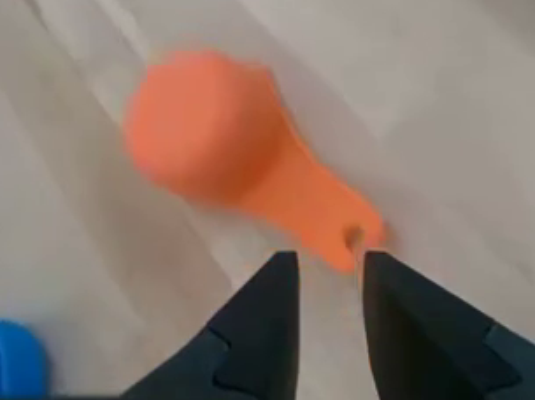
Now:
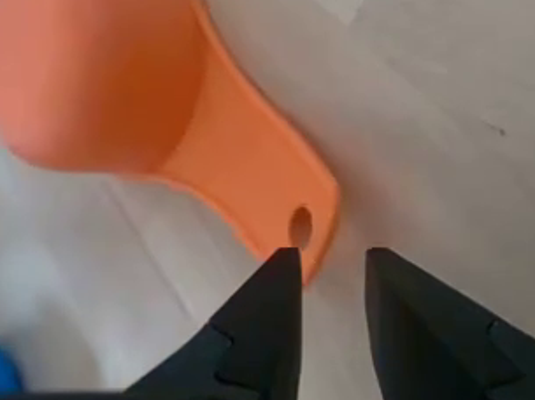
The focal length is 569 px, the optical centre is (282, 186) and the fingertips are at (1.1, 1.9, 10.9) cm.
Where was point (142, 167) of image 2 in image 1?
[227, 200]
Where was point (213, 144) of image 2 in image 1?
[288, 191]
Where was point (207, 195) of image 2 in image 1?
[281, 222]
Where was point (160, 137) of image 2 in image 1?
[243, 182]
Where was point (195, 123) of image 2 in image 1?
[270, 176]
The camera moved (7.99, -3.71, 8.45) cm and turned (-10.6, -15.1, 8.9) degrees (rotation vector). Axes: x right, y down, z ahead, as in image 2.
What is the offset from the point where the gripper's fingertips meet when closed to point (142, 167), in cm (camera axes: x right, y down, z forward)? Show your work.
Match in image 1: (227, 200)
Lens distortion: small
Without the rotation = (227, 200) rotated by (10.6, 15.1, -8.9) degrees = (373, 90)
Parallax in x = 373 − 142 = 231 px
Pixels from centre = 373 − 282 = 91 px
Depth = (focal length × move right − pixels from centre × move ahead) ÷ parallax = (569 × 7.99 − 91 × 8.45) ÷ 231 = (4546.31 − 768.95) ÷ 231 = 3777.36 ÷ 231 = 16.4 cm
Right of the camera = (x − centre x) × depth ÷ focal length = (142 − 282) × 16.4 ÷ 569 = -4.0 cm
Down from the camera = (y − centre y) × depth ÷ focal length = (167 − 186) × 16.4 ÷ 569 = -0.5 cm
Offset = (right, down, depth) − fingertips = (-4.0, -0.5, 16.4) − (1.1, 1.9, 10.9) = (-5.1, -2.4, 5.5) cm
Between the fingers? no
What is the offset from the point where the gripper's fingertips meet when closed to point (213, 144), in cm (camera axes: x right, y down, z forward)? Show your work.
Match in image 1: (288, 191)
Lens distortion: small
Without the rotation = (288, 191) rotated by (10.6, 15.1, -8.9) degrees = (435, 69)
Parallax in x = 435 − 213 = 222 px
Pixels from centre = 435 − 282 = 153 px
Depth = (focal length × move right − pixels from centre × move ahead) ÷ parallax = (569 × 7.99 − 153 × 8.45) ÷ 222 = (4546.31 − 1292.85) ÷ 222 = 3253.46 ÷ 222 = 14.7 cm
Right of the camera = (x − centre x) × depth ÷ focal length = (213 − 282) × 14.7 ÷ 569 = -1.8 cm
Down from the camera = (y − centre y) × depth ÷ focal length = (144 − 186) × 14.7 ÷ 569 = -1.1 cm
Offset = (right, down, depth) − fingertips = (-1.8, -1.1, 14.7) − (1.1, 1.9, 10.9) = (-2.9, -3.0, 3.8) cm
Between the fingers? no
